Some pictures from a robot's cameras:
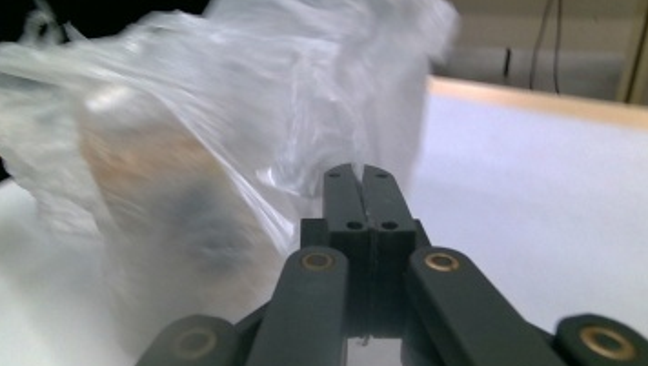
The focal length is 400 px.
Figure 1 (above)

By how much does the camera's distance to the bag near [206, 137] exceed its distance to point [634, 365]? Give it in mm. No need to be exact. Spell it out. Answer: one hundred fourteen millimetres
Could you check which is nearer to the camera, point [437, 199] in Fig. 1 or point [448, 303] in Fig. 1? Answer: point [448, 303] in Fig. 1
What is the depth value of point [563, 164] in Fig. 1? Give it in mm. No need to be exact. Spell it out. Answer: three hundred twenty-one millimetres
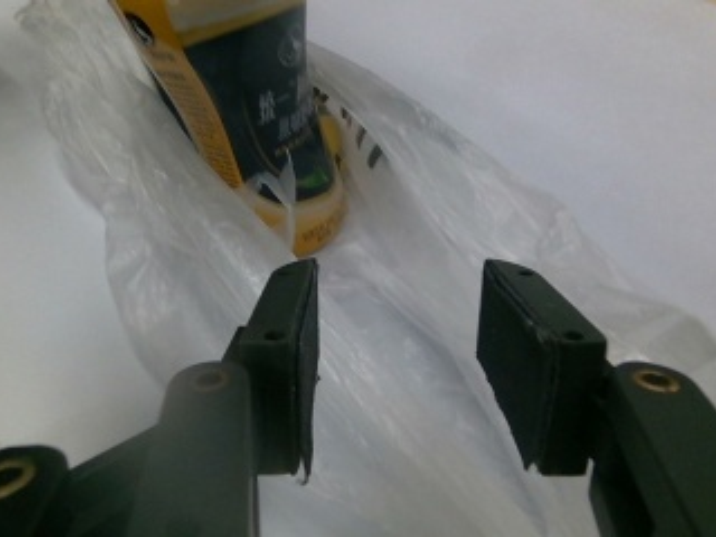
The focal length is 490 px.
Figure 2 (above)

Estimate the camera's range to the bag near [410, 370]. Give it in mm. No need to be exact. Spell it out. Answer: one hundred ninety-four millimetres
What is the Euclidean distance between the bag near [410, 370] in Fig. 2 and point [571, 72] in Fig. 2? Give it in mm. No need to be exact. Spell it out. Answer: two hundred twelve millimetres
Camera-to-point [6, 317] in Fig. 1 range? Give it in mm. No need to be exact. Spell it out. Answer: three hundred forty millimetres
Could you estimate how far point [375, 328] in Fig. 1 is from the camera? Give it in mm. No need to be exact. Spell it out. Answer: eighty-six millimetres
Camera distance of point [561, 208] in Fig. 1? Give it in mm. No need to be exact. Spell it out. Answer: two hundred eighty-eight millimetres
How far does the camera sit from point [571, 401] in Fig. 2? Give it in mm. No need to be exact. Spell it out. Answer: seventy-three millimetres
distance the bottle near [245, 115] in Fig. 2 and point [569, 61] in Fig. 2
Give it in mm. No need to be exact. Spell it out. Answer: two hundred twenty-five millimetres
